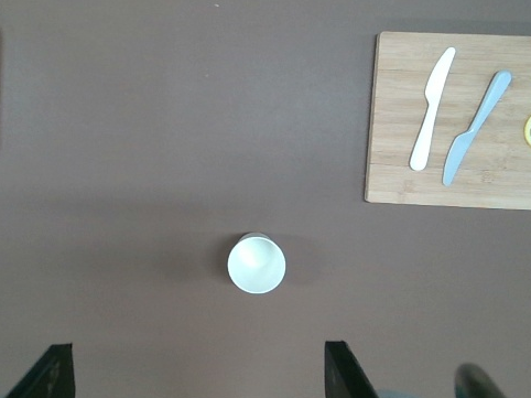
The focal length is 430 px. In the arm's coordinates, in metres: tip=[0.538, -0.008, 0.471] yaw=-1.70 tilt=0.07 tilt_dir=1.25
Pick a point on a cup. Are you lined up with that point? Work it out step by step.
Cup: at (255, 262)
Going straight down, the gripper lands at: (238, 201)
Gap right in the image ≈ 0.025 m
Gap up in the image ≈ -0.074 m
Image right, in the arm's axes = (cos(yaw), sin(yaw)) = (cos(-1.70), sin(-1.70)) = (-0.129, -0.992)
Image up, in the arm's axes = (-sin(yaw), cos(yaw)) = (0.992, -0.129)
Move = gap right × image right + gap up × image up = 0.025 × (-0.129, -0.992) + (-0.074) × (0.992, -0.129) = (-0.077, -0.015) m
New position = tip + move = (0.538, -0.008) + (-0.077, -0.015) = (0.461, -0.023) m
Distance to move = √((-0.077)² + (-0.015)²) = 0.078 m
Lined up (within 0.02 m)? 0.078 ≥ 0.02, so no
